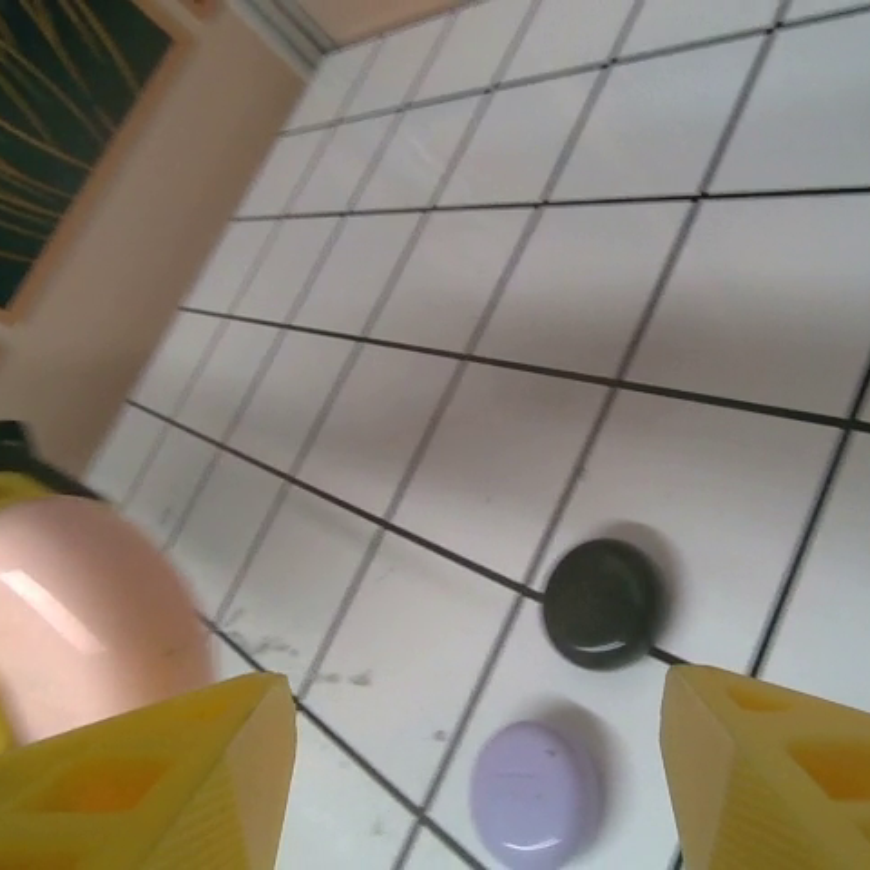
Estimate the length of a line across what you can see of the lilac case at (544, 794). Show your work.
True span ~ 4.9 cm
Edges: (470, 794), (604, 794)
Span in the image = 604 - 470 = 134 px
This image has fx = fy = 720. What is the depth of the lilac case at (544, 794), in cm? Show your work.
Distance from the camera = focal length * true span / span in the image = 720 * 4.9 / 134 = 26.3 cm
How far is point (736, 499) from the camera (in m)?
0.264
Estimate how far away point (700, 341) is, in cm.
30.2
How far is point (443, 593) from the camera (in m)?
0.332
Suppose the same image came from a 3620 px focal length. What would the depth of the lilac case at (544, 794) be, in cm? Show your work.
Distance from the camera = focal length * true span / span in the image = 3620 * 4.9 / 134 = 132.4 cm
